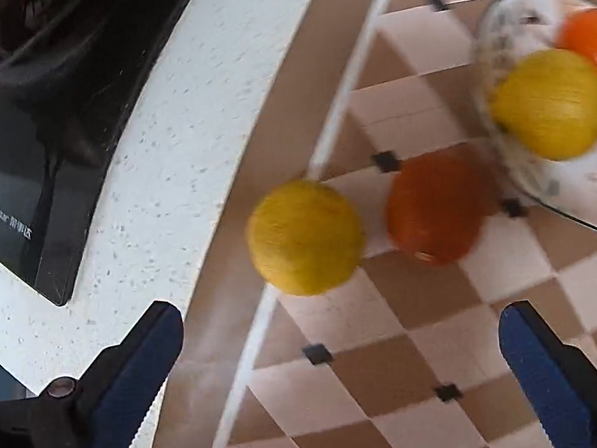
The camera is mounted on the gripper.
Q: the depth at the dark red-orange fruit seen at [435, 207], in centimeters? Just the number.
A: 18.2
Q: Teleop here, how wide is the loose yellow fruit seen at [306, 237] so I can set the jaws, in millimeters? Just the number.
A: 57
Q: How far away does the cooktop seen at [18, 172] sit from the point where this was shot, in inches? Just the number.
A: 9.2
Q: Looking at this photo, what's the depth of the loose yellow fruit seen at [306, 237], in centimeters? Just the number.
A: 18.0
